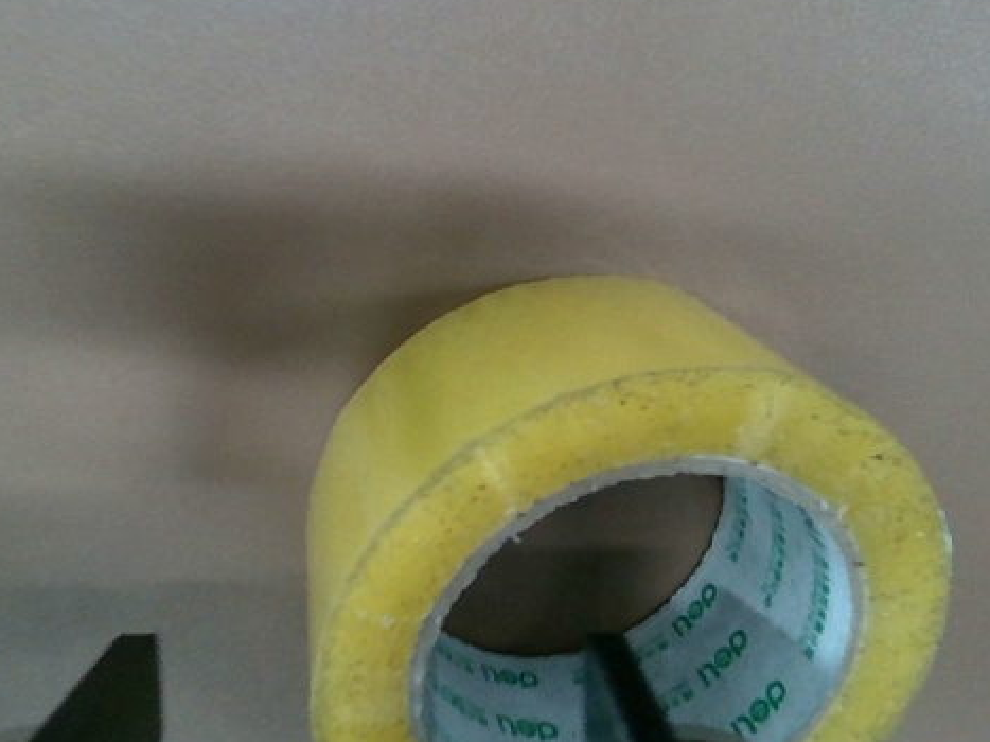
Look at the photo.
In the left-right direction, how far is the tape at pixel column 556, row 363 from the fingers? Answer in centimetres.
Estimate: 3.0 cm right.
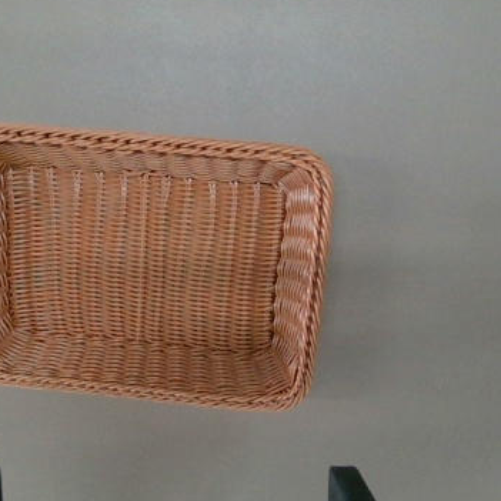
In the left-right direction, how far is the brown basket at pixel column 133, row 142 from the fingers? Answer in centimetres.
Estimate: 4.5 cm left.
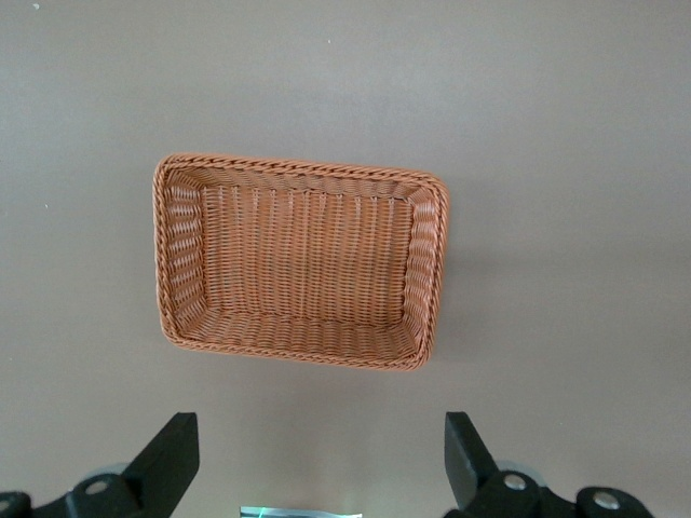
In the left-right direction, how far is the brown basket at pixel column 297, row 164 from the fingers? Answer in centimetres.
Estimate: 4.5 cm left.
